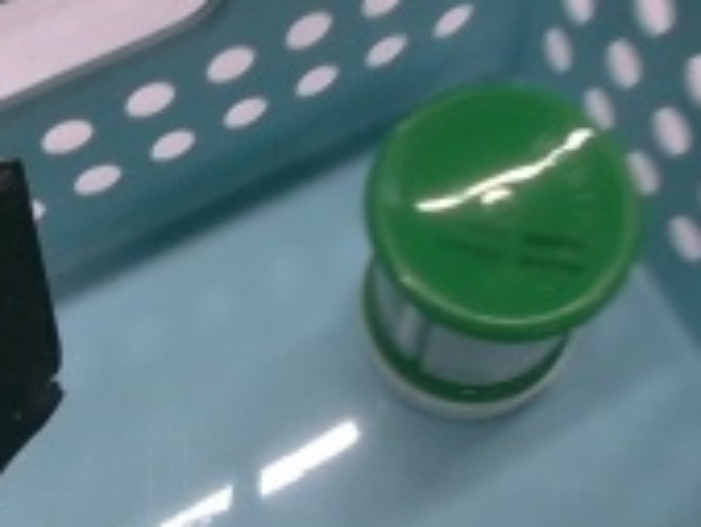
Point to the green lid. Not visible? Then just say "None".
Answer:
503,226
